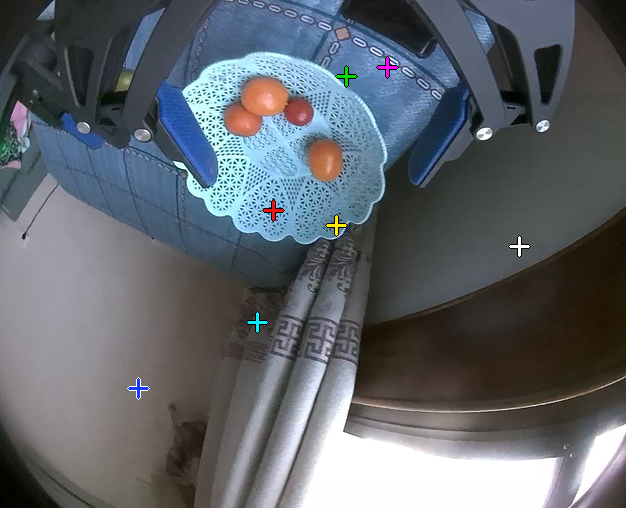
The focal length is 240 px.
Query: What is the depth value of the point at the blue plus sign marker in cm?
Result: Depth: 75.0 centimeters.
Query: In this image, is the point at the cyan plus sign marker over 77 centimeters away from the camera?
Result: no
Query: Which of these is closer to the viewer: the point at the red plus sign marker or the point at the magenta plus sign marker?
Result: The point at the magenta plus sign marker, it seems.
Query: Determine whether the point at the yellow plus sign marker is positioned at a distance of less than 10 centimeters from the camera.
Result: no
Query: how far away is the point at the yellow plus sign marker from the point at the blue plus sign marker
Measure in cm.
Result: My estimate is 117.0 centimeters.
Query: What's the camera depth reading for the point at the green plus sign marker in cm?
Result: It's roughly 16.7 centimeters from the lens.
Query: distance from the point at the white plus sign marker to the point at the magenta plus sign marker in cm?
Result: 19.4 centimeters
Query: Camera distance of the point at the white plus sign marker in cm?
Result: I'd estimate 16.1 centimeters.
